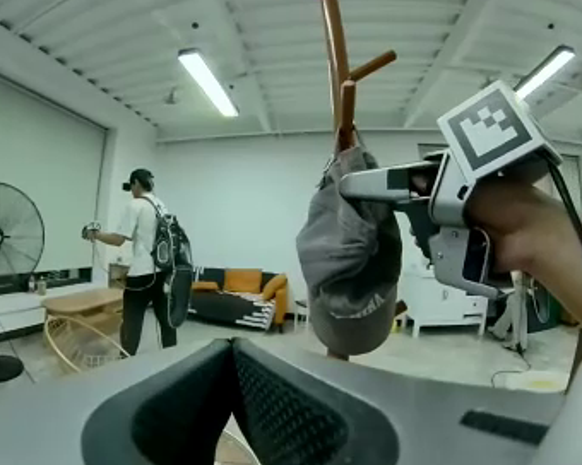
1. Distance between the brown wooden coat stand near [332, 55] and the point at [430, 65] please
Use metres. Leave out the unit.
3.4
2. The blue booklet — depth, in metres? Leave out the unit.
not visible
